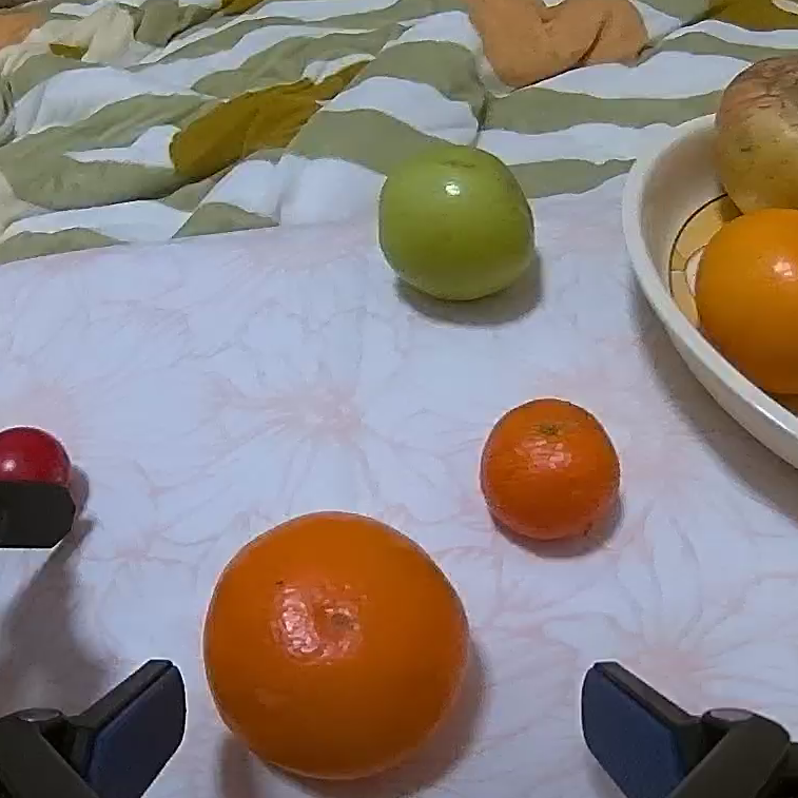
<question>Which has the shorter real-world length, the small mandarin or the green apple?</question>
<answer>the small mandarin</answer>
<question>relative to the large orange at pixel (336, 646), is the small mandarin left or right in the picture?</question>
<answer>right</answer>
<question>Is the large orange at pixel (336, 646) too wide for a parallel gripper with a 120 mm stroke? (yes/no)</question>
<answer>no</answer>
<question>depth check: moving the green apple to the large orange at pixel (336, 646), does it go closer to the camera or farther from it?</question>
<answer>closer</answer>
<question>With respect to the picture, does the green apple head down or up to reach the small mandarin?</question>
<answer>down</answer>
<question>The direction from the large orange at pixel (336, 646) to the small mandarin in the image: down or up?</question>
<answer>up</answer>
